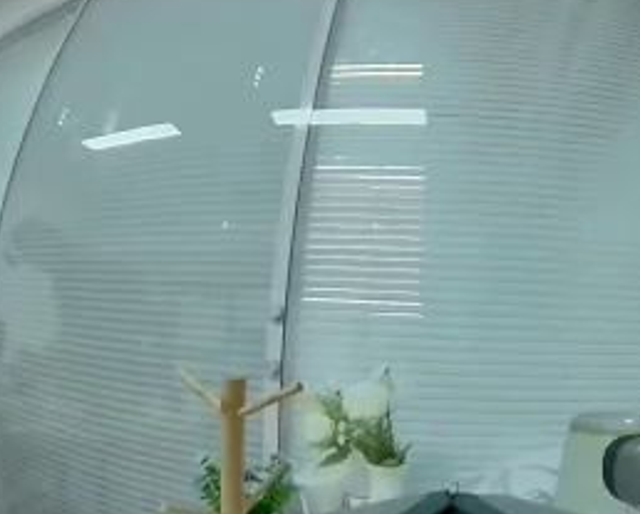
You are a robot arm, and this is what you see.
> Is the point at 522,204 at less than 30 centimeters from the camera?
nope
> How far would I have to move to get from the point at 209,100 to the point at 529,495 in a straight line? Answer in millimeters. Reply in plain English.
The distance of the point at 209,100 from the point at 529,495 is about 1071 millimeters.
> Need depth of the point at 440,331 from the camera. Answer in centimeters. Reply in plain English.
The depth of the point at 440,331 is 65.0 centimeters.
